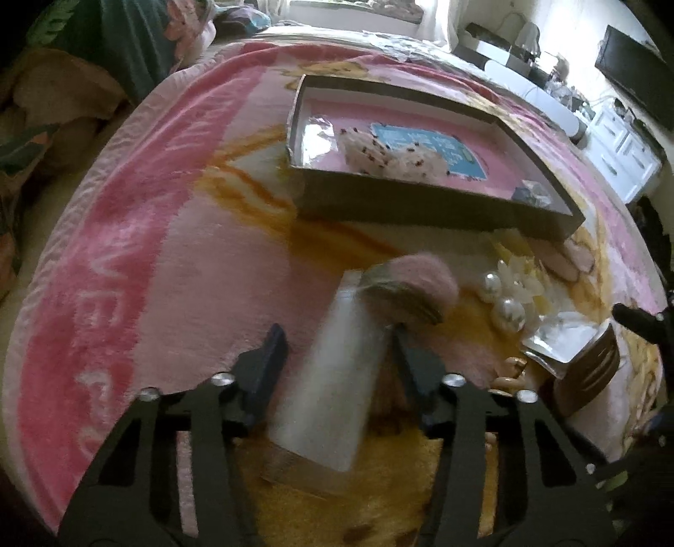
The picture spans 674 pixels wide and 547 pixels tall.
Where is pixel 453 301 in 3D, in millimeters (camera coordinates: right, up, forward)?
(57, -17, 118)

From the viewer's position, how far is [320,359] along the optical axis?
0.110 metres

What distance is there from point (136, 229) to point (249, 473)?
0.573ft

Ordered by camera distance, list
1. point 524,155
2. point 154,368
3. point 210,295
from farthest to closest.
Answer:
point 524,155 > point 210,295 > point 154,368

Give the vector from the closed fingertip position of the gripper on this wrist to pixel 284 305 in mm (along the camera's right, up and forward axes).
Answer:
(-27, 15, 1)

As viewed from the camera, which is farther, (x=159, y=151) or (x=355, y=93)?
(x=355, y=93)

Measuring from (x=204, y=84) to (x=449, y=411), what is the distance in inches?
18.66

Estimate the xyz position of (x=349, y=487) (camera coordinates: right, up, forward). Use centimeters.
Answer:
(0.6, -9.4, 8.1)

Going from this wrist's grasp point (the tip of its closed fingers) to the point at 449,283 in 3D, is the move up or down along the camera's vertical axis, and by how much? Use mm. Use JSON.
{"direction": "up", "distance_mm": 27}

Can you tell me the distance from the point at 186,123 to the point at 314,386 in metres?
0.306

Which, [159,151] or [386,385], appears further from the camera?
[159,151]

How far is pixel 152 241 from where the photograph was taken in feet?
0.474

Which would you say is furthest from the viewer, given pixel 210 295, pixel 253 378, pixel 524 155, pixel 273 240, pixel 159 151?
pixel 524 155

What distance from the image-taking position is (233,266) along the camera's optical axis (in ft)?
0.465

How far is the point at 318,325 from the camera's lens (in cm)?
12.7

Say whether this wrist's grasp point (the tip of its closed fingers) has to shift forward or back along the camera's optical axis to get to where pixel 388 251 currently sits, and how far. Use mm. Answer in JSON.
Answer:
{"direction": "forward", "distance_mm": 31}

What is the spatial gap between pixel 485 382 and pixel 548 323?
0.221 feet

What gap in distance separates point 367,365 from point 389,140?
220mm

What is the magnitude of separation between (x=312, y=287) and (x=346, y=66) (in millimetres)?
494

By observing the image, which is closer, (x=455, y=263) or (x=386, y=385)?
(x=386, y=385)

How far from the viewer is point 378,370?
0.113m

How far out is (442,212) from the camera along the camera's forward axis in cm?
16.6

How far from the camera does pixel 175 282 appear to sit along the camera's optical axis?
13.0 cm

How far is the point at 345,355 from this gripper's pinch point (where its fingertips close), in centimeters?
2.3

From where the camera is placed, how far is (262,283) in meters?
0.138

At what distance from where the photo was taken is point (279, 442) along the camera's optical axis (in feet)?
0.298

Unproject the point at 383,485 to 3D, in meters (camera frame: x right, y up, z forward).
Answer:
(0.021, -0.096, 0.083)
